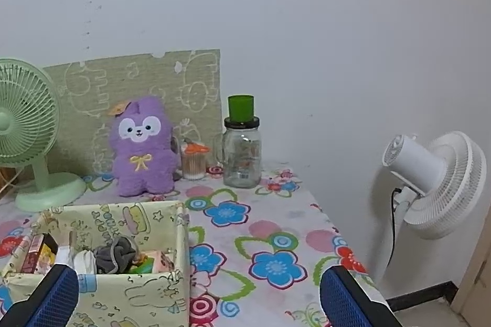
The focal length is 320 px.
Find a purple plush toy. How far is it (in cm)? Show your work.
Position in the image: (143, 148)
Edge pixels: (112, 149), (171, 144)
Span in pixels = √((171 - 112)² + (149 - 144)²) = 59 px
Real span ≈ 12.5 cm
Distance = focal length · real span / span in pixels = 320 · 12.5 / 59 = 67.8 cm
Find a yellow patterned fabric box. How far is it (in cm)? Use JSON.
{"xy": [128, 306], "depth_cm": 29.8}
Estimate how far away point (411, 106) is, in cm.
75.6
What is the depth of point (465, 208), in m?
0.537
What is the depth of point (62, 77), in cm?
69.8
